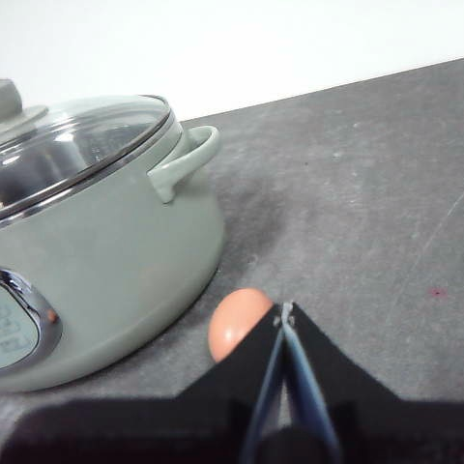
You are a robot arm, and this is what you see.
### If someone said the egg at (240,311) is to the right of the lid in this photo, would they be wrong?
No

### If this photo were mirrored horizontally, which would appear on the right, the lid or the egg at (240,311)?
The lid

